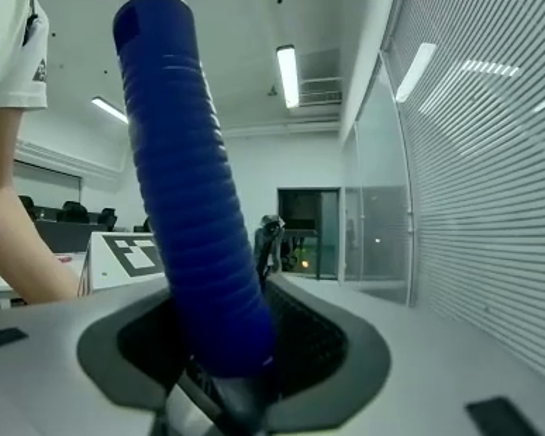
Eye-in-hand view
Which has the larger depth value, the blue grip located at (x=188, y=204) or point (x=248, y=92)?
Answer: Point (x=248, y=92)
Distance, the blue grip located at (x=188, y=204) to point (x=399, y=151)?
Answer: 1.63 m
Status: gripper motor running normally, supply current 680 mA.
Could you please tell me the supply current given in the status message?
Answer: 680 mA
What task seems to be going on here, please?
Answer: Gripping a ribbed blue object
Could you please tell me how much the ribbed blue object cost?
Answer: I'm afraid the photo can't tell me its price.
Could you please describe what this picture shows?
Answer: A ribbed blue cylindrical object stands between the dark jaws of a gripper in a bright white room, with ceiling lights, a glass partition with blinds on the right and part of a person on the left.
What distance is point (x=52, y=156) from the camera at?
Answer: 2.65 m
Quick one: point (x=264, y=134) nearer the lens than point (x=399, y=151)?
Answer: No
